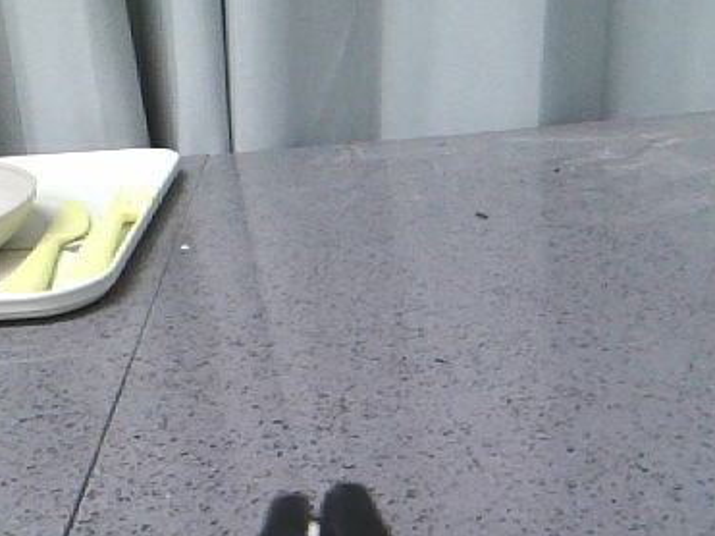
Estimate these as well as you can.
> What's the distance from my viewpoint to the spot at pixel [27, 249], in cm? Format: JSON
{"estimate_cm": 51.9}
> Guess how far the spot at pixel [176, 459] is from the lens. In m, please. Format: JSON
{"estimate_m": 0.314}
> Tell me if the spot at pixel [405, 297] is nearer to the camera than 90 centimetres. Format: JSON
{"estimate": true}
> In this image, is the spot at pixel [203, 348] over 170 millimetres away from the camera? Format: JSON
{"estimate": true}
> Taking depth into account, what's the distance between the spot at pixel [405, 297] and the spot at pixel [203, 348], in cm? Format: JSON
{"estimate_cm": 9.6}
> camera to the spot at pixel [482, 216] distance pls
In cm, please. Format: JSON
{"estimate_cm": 53.2}
